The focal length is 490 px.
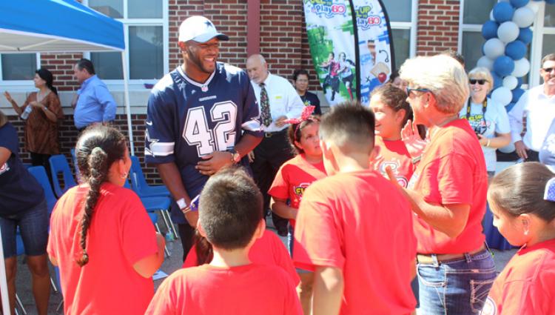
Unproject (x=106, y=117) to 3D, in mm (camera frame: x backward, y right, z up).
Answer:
(-6625, -2306, 540)

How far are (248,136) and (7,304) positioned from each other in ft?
6.17

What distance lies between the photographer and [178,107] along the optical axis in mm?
2699

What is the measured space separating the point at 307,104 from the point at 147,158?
4.24 m

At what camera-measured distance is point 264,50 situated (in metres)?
7.41

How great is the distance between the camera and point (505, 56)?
271 inches

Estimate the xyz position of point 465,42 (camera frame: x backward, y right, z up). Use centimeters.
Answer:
(-796, 306, 186)

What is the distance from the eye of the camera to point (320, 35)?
6.95m

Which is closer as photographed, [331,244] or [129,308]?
[331,244]

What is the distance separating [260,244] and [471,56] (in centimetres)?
704

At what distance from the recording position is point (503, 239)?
17.5 feet

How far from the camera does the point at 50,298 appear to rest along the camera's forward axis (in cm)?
418

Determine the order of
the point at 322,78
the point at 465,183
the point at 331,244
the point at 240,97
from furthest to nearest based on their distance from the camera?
the point at 322,78 → the point at 240,97 → the point at 465,183 → the point at 331,244

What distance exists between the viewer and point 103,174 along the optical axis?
2.12 meters

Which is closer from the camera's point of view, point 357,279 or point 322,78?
point 357,279

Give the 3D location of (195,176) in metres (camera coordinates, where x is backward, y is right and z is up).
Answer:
(-2.79, -0.46, -0.11)

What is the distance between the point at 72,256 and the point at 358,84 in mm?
5389

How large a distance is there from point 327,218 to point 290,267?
0.52 metres

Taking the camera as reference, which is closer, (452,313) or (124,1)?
(452,313)

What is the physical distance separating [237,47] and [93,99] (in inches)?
86.7

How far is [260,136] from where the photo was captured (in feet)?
9.82

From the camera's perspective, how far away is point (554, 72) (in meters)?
4.87

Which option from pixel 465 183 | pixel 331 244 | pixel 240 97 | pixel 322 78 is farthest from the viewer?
pixel 322 78
